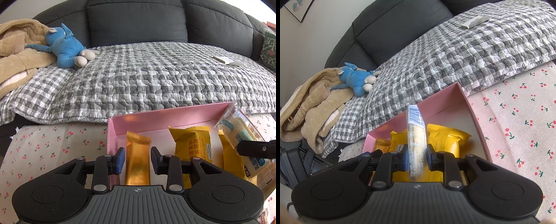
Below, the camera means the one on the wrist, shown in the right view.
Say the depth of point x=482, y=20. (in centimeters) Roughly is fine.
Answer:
~24 centimeters.
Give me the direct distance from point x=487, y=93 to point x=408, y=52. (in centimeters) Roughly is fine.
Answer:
~43 centimeters.
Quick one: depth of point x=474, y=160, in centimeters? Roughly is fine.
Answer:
~8 centimeters.
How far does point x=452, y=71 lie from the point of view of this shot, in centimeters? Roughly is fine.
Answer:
~24 centimeters.
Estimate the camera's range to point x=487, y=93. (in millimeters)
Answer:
~213 millimeters.
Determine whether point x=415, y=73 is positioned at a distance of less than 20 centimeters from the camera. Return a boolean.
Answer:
False
